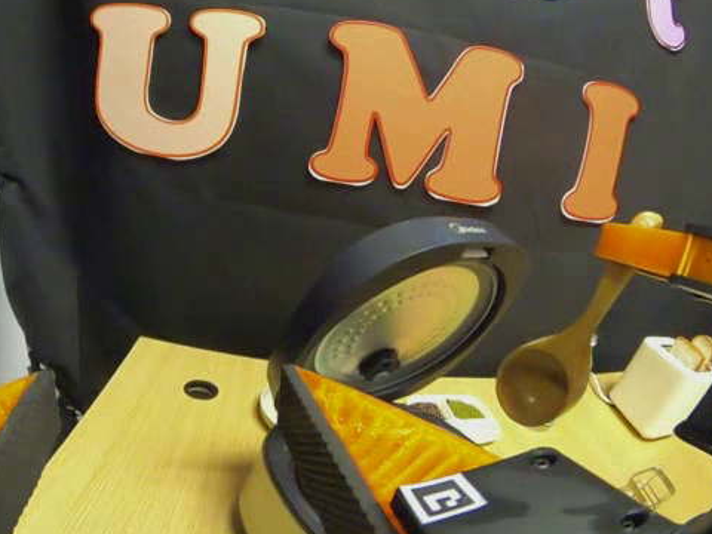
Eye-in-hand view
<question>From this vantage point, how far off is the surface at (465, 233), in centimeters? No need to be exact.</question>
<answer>37</answer>
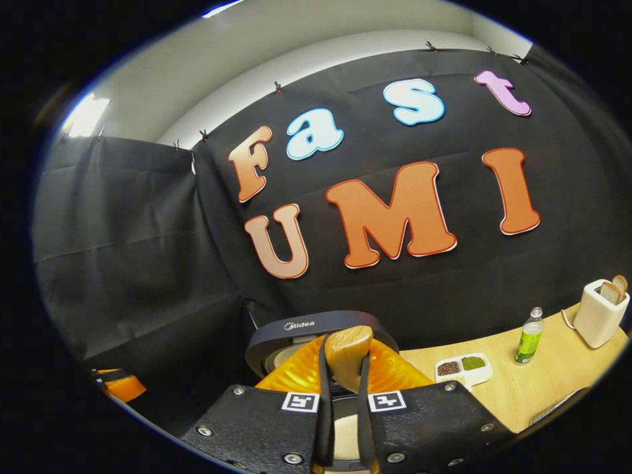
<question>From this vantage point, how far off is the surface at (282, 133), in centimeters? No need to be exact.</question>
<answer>77</answer>
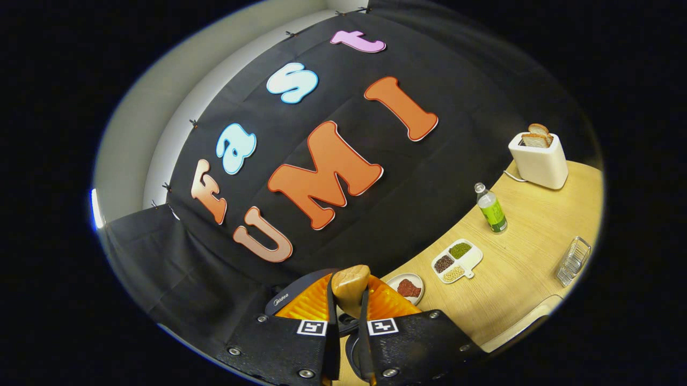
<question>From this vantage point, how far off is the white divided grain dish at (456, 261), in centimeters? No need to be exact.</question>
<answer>43</answer>
